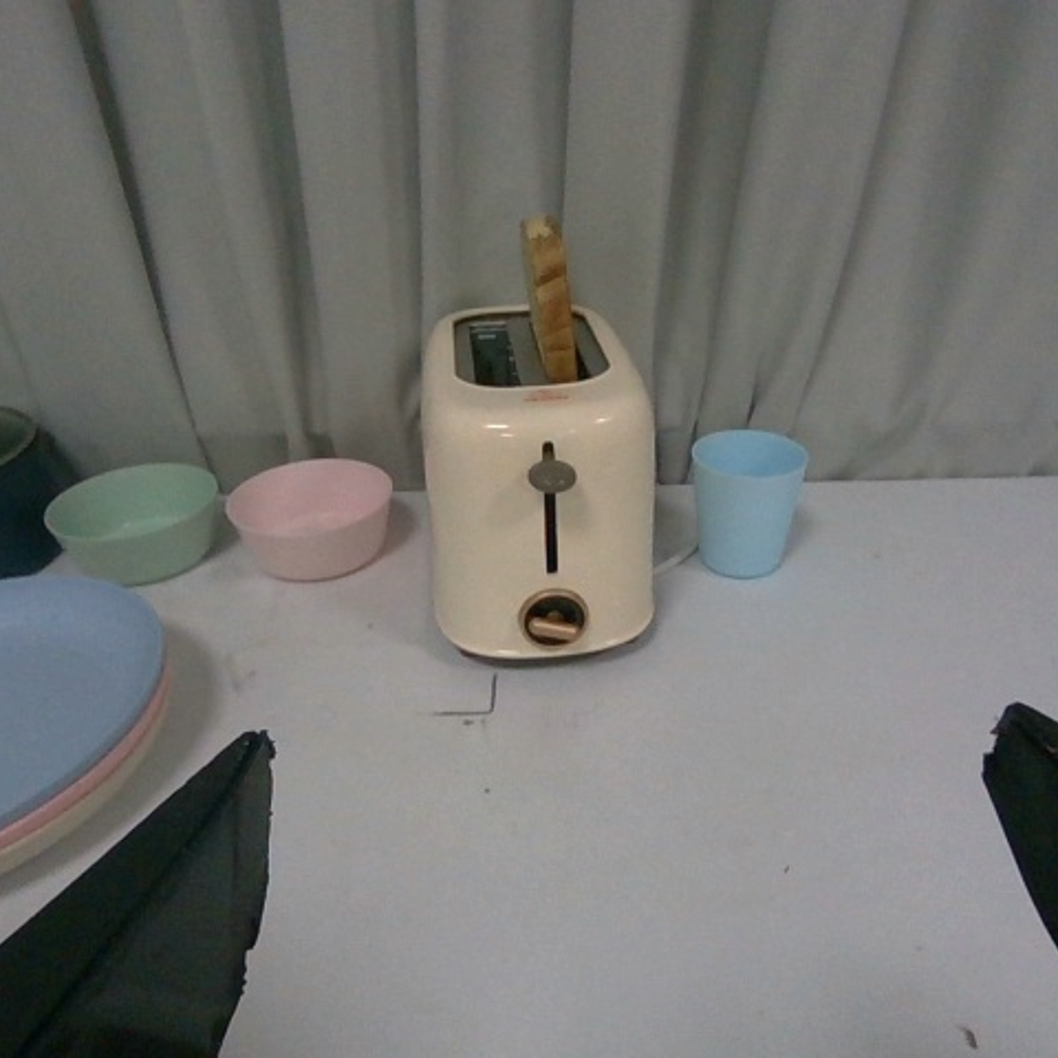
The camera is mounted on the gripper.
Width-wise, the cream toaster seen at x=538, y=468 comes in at 12.6 centimetres.
